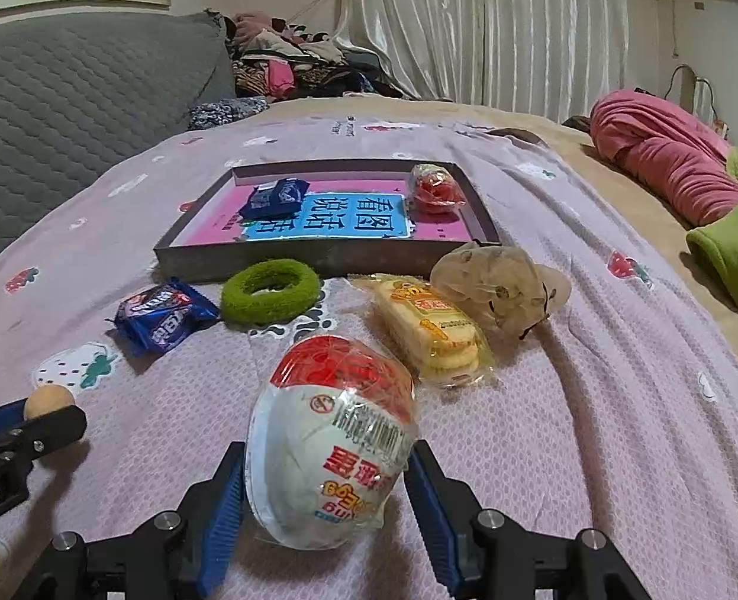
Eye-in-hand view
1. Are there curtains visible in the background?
Yes, there are.
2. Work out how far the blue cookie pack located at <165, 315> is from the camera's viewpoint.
0.218 m
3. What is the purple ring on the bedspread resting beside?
The ring is green rather than purple, and it rests beside a blue wrapped packet.
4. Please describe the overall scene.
A robotic gripper is positioned over a bed with a patterned cover, with an egg-shaped toy between its jaws. Several wrapped items and a shallow tray are arranged on the bed. Piled fabrics and pale curtains can be seen in the background.
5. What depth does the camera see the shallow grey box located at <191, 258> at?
0.292 m
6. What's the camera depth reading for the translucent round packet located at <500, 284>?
0.197 m
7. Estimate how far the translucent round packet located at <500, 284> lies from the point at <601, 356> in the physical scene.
0.094 m
